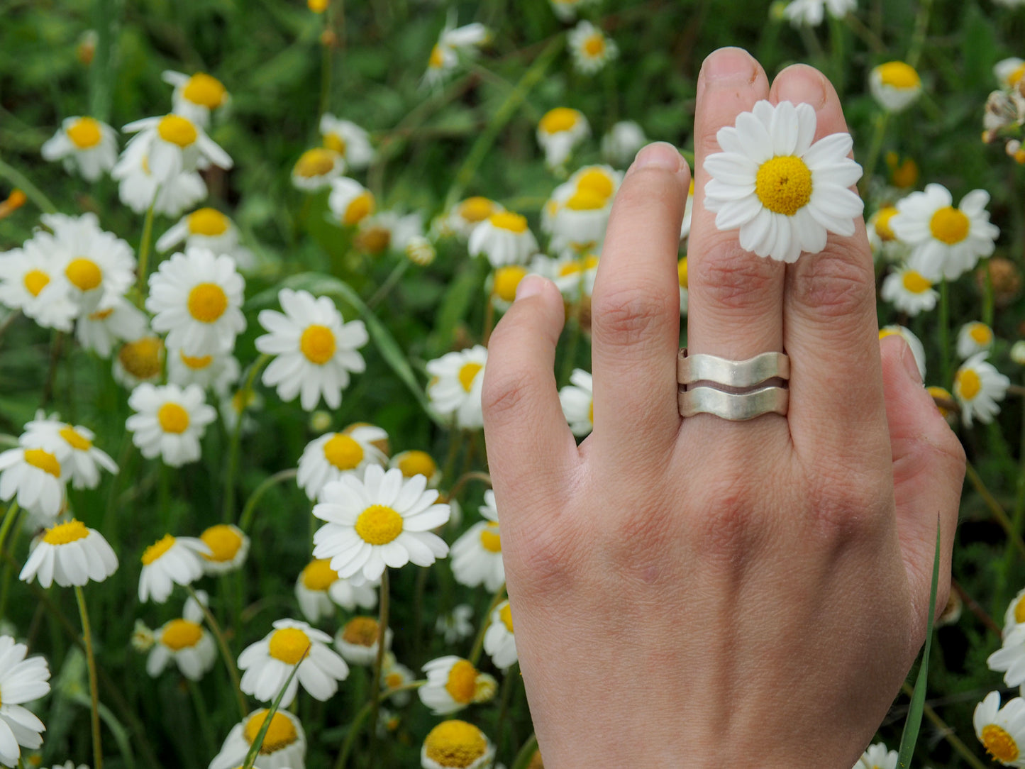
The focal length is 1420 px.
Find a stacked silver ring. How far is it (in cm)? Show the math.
Location: (733, 386)
Edges: (679, 384), (785, 386)
Size in the image = sqrt((785 - 679)**2 + (386 - 384)**2) = 106 px
True size ~ 2.0 cm
Depth = focal length * true size / size in the image = 1420 * 2.0 / 106 = 26.8 cm
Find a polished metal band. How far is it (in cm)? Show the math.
Location: (734, 402)
Edges: (679, 403), (789, 402)
Size in the image = sqrt((789 - 679)**2 + (403 - 402)**2) = 110 px
True size ~ 2.1 cm
Depth = focal length * true size / size in the image = 1420 * 2.1 / 110 = 27.1 cm
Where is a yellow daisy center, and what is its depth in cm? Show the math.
Location: (783, 184)
Edges: (782, 155), (785, 216)
Size in the image = sqrt((785 - 782)**2 + (216 - 155)**2) = 61 px
True size ~ 1.1 cm
Depth = focal length * true size / size in the image = 1420 * 1.1 / 61 = 25.6 cm
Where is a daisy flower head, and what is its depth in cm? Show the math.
Location: (782, 182)
Edges: (727, 127), (845, 236)
Size in the image = sqrt((845 - 727)**2 + (236 - 127)**2) = 161 px
True size ~ 2.9 cm
Depth = focal length * true size / size in the image = 1420 * 2.9 / 161 = 25.6 cm
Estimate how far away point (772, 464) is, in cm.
26.7
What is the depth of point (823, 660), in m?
0.264
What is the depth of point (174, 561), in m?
0.320
